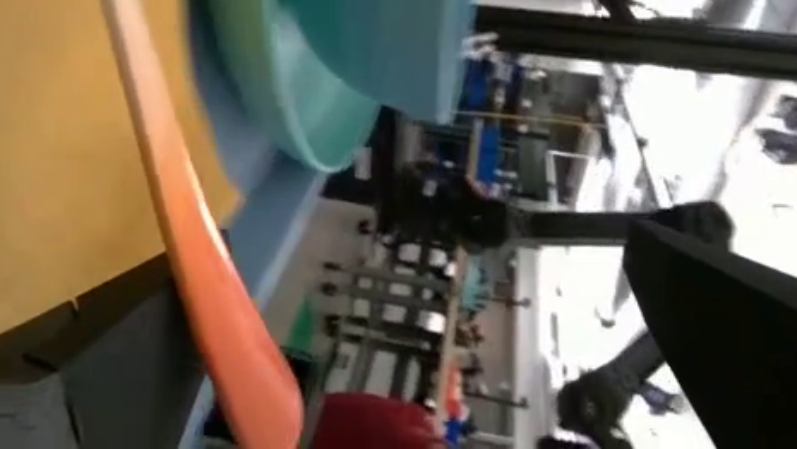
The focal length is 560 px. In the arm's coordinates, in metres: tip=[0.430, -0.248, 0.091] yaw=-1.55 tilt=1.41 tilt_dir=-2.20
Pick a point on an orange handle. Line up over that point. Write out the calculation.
Orange handle: pixel (244, 360)
Spot straight below the gripper: (59, 177)
Gap right in the picture: about -0.031 m, after correcting for the viewing angle (in raw pixels, the point is right of the landing spot)
Gap up in the picture: about 0.015 m, after correcting for the viewing angle (in raw pixels, the point is below the landing spot)
Picture right, in the arm's axes = (cos(yaw), sin(yaw)) = (cos(-1.55), sin(-1.55)) = (0.021, -1.000)
Picture up, in the arm's axes = (-sin(yaw), cos(yaw)) = (1.000, 0.021)
Move = gap right * picture right + gap up * picture up = -0.031 * (0.021, -1.000) + 0.015 * (1.000, 0.021) = (0.014, 0.031) m
Goal = tip + move = (0.430, -0.248) + (0.014, 0.031) = (0.444, -0.217) m
Distance to move = sqrt(0.014^2 + 0.031^2) = 0.034 m
Lined up to begin with (within 0.02 m)? 0.034 >= 0.02, so no
